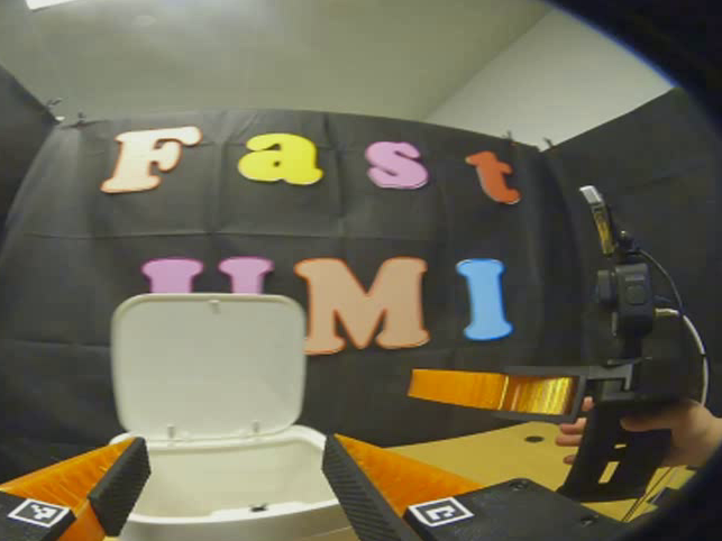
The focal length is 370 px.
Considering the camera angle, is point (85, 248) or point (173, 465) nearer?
point (173, 465)

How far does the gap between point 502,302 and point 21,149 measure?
1.66m

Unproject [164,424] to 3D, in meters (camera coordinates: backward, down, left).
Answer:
(-0.294, 0.186, 0.195)

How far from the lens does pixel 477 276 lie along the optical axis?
3.485ft

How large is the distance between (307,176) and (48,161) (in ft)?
2.83

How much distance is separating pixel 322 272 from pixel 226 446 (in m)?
0.67

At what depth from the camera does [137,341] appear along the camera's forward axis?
0.29 meters

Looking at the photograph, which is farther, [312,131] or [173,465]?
[312,131]

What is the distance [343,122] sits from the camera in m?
1.16

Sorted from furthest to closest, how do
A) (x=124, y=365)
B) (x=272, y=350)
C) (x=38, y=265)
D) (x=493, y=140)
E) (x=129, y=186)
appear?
(x=493, y=140) → (x=129, y=186) → (x=38, y=265) → (x=272, y=350) → (x=124, y=365)

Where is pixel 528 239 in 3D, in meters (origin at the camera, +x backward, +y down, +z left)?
(-1.058, -0.119, -0.555)

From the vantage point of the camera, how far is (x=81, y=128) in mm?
848

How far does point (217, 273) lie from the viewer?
2.844ft

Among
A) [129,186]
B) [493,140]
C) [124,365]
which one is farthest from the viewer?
[493,140]

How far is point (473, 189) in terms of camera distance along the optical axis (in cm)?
110.7

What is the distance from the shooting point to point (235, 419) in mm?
338

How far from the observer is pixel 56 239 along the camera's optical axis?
70.9 cm

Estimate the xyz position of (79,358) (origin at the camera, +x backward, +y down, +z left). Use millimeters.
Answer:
(-649, 250, 688)

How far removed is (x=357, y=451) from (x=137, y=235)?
0.94 meters

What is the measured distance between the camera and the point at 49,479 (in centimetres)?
6.1

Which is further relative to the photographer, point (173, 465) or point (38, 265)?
point (38, 265)

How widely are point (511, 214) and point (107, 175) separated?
4.181 feet

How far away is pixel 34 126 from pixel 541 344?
189.2 centimetres
